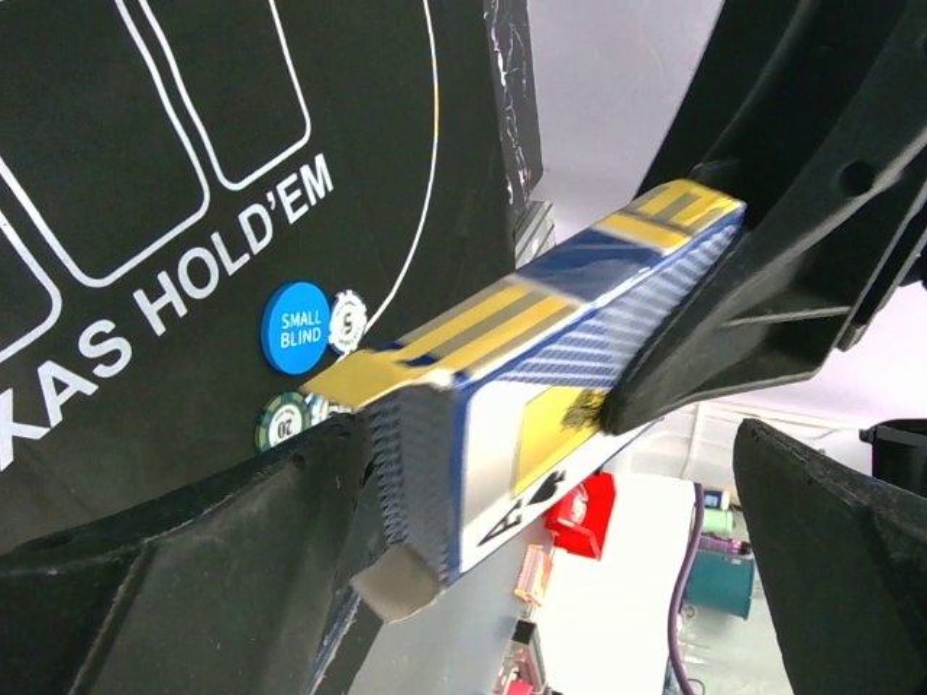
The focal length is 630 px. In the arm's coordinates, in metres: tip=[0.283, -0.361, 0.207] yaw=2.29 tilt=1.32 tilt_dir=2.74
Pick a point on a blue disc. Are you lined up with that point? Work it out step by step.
Blue disc: at (297, 310)
Where the gripper would land if lowered straight down: (546, 428)
Gap right in the picture: about 0.142 m (as if seen from straight overhead; perspective puts the point's pixel left of the landing spot)
Gap up in the picture: about -0.043 m (as if seen from straight overhead; perspective puts the point's pixel above the landing spot)
Picture right, in the arm's axes = (cos(yaw), sin(yaw)) = (cos(2.29), sin(2.29)) = (-0.659, 0.752)
Picture up, in the arm's axes = (-sin(yaw), cos(yaw)) = (-0.752, -0.659)
Move = gap right * picture right + gap up * picture up = 0.142 * (-0.659, 0.752) + (-0.043) * (-0.752, -0.659) = (-0.061, 0.135) m
Target = tip + move = (0.283, -0.361) + (-0.061, 0.135) = (0.222, -0.226) m
Length of the move = sqrt((-0.061)^2 + 0.135^2) = 0.148 m
Lined up (within 0.02 m)? 0.148 >= 0.02, so no
